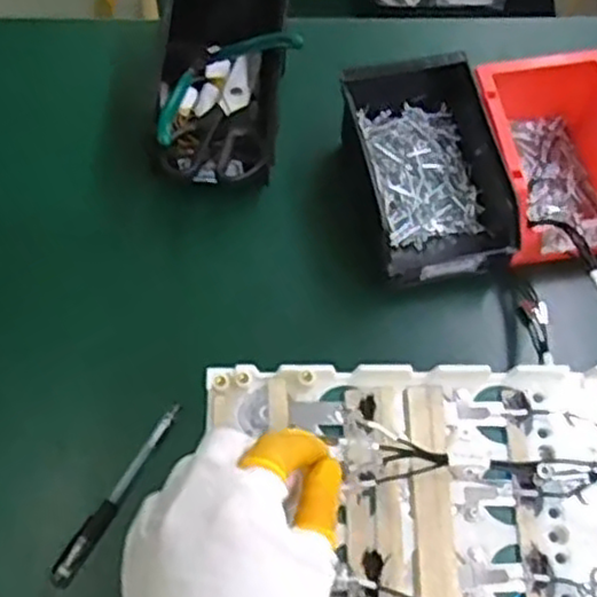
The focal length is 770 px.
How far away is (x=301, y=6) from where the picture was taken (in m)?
1.796

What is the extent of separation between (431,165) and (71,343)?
1.085ft

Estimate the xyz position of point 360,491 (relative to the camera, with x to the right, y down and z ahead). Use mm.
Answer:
(32, 100, 398)

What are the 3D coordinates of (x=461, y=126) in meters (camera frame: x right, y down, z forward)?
(0.138, -0.146, 0.662)

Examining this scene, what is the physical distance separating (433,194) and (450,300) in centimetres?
9.3

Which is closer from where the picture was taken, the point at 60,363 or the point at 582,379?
the point at 582,379

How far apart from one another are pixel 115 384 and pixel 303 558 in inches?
12.47

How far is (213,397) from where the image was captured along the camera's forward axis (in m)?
0.418

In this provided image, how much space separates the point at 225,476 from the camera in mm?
325

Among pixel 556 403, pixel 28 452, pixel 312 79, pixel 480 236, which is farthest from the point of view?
pixel 312 79

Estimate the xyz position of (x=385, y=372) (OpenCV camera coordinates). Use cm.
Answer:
(4.8, 4.1, 42.3)

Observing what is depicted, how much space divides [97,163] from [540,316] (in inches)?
15.36

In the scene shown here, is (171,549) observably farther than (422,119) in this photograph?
No

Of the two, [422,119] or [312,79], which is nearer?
[422,119]

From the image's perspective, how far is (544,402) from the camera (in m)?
0.428

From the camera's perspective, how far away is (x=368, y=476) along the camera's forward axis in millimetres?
402

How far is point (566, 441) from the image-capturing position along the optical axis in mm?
417

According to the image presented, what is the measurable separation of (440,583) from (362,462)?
0.071 metres

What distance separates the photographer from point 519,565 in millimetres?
383

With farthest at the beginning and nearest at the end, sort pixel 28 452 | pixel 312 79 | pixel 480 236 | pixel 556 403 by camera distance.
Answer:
pixel 312 79 > pixel 480 236 > pixel 28 452 > pixel 556 403

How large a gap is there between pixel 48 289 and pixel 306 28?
0.346 meters

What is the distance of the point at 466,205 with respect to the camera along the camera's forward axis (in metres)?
0.639

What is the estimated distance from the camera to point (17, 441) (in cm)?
57.3
